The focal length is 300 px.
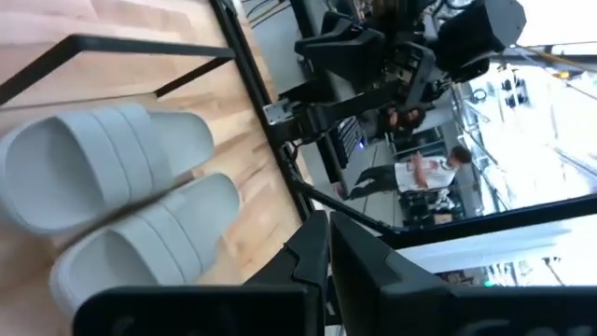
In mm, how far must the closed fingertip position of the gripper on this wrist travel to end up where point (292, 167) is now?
719

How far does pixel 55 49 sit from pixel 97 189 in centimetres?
12.3

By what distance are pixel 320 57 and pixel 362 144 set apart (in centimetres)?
124.3

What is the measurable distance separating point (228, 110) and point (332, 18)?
36.1 cm

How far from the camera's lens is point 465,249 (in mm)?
3621

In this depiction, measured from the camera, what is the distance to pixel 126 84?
438 millimetres

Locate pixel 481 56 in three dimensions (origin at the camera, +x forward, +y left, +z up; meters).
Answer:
(0.315, -0.190, 0.121)

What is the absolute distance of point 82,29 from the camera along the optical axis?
0.396m

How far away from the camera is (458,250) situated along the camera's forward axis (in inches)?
143.68

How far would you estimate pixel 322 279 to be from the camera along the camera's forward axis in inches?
2.42

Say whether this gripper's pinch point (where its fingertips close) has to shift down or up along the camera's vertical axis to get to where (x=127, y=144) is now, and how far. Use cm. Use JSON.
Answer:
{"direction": "up", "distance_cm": 4.5}

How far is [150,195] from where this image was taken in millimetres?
307

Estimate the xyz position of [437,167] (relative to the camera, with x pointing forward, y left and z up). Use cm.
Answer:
(335.5, -151.3, 3.9)

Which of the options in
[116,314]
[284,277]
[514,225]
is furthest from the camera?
[514,225]

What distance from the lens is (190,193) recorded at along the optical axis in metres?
0.388

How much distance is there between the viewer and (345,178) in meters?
1.109

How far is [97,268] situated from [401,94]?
1.066 ft

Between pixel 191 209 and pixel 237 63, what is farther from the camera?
pixel 237 63

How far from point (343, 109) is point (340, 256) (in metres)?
0.657

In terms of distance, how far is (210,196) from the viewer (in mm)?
416

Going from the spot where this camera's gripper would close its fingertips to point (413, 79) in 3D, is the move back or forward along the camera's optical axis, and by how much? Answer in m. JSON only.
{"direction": "forward", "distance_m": 0.179}

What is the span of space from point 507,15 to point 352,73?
0.171 meters

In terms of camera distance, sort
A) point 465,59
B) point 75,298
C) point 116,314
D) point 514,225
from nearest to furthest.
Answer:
1. point 116,314
2. point 75,298
3. point 465,59
4. point 514,225

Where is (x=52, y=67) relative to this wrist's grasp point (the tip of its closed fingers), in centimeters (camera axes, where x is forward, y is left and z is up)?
(8.5, 17.2, 8.6)

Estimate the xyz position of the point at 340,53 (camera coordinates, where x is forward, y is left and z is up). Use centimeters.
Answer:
(31.1, -4.1, 12.1)

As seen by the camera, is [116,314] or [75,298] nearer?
[116,314]

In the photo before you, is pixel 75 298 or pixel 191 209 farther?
pixel 191 209
